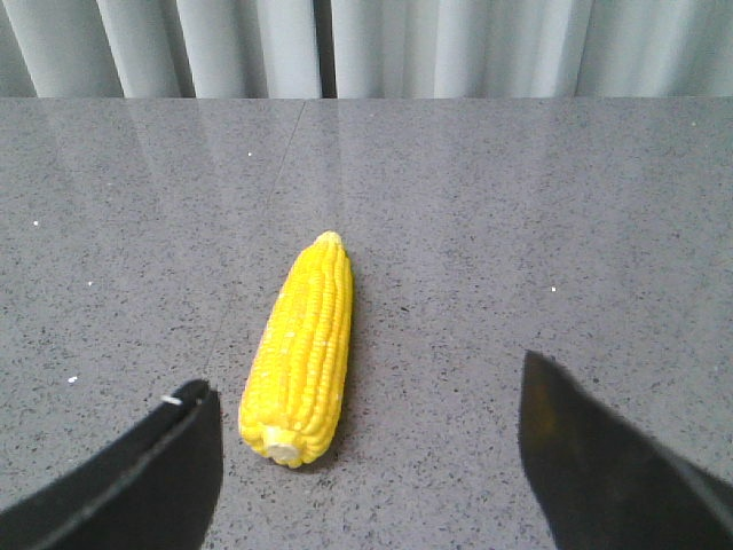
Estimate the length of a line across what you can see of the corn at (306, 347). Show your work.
True size: about 4.8 cm
Edges: (263, 334), (346, 360)
Apparent size = sqrt((346 - 263)^2 + (360 - 334)^2) = 87 px
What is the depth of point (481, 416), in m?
0.32
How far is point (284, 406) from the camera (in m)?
0.27
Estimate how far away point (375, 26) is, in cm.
63.6
